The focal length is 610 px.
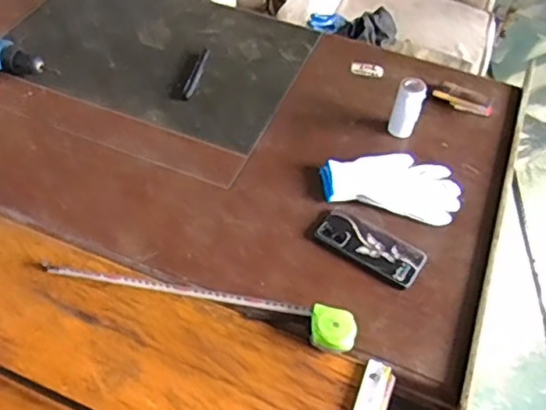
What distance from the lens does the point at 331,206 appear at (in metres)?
0.958

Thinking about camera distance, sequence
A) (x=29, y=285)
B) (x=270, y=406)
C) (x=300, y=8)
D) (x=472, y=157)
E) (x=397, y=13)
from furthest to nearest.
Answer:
(x=397, y=13) → (x=300, y=8) → (x=472, y=157) → (x=29, y=285) → (x=270, y=406)

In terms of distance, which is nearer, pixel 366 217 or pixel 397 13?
pixel 366 217

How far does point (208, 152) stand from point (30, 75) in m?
0.381

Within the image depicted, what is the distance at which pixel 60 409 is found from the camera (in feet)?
2.385

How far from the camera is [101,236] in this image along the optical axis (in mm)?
895

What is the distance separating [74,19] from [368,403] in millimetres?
938

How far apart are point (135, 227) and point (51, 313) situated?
17.4cm

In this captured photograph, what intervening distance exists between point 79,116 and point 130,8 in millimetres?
337

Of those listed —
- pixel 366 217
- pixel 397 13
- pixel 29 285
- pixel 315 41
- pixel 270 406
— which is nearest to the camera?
pixel 270 406

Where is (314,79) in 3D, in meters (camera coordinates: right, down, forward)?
(0.078, -0.238, 1.164)

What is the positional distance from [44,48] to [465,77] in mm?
797

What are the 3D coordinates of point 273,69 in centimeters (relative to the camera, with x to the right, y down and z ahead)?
(0.0, -26.2, 118.4)

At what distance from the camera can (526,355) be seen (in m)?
1.665

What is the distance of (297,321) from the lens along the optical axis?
82.3 centimetres

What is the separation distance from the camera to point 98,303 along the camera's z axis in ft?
2.705

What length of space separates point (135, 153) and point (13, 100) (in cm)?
26.1

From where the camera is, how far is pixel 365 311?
2.796 feet

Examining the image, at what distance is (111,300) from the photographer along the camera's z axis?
828 millimetres

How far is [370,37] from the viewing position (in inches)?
63.94

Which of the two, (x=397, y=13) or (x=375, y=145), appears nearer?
(x=375, y=145)

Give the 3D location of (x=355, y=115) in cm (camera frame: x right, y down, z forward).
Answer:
(14.8, -16.1, 111.0)

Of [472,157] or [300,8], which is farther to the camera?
[300,8]
